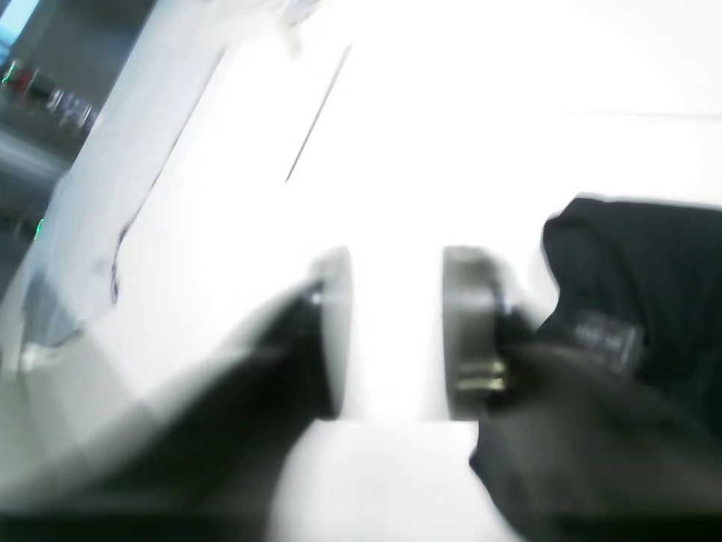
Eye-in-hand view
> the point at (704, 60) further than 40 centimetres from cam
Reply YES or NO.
NO.
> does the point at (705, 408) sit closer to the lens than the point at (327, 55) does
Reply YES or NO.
YES.
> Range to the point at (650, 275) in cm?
20.3
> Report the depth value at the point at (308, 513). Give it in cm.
32.8
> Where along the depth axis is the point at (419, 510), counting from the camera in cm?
26.6
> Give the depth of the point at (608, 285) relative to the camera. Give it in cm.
20.8
